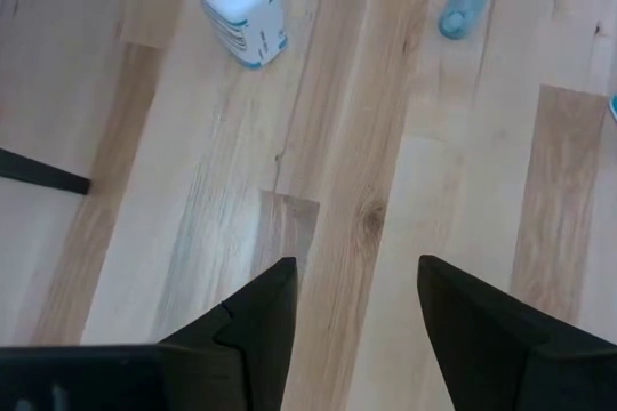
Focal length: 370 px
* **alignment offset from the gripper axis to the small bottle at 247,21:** Left: 5.4 centimeters, then up: 8.5 centimeters
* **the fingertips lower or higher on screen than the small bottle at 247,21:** Lower
